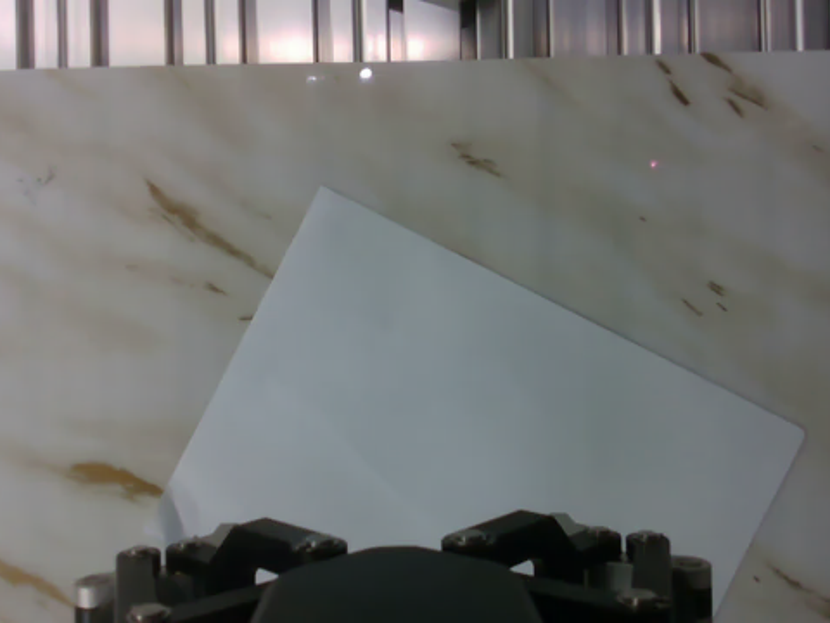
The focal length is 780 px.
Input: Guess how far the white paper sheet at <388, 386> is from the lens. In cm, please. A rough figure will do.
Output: 42 centimeters.
